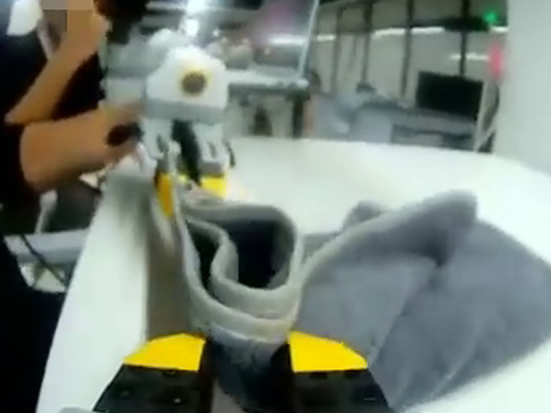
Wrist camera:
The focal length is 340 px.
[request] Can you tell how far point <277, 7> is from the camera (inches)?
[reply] 30.0
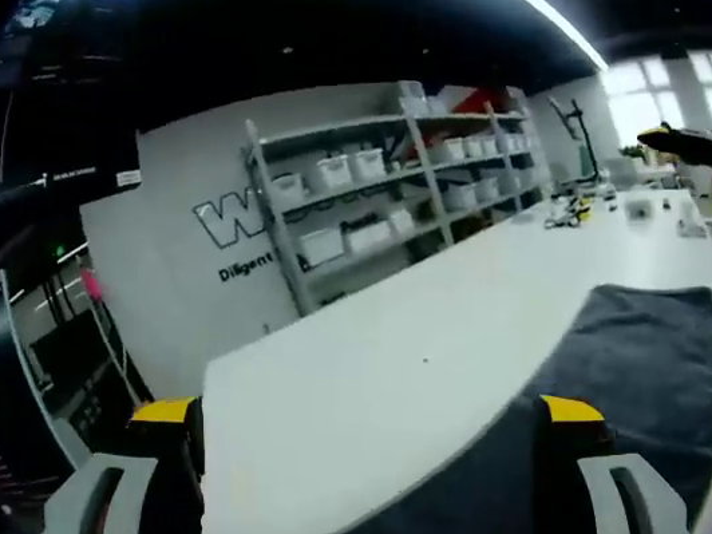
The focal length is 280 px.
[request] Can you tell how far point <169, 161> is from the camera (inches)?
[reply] 80.8
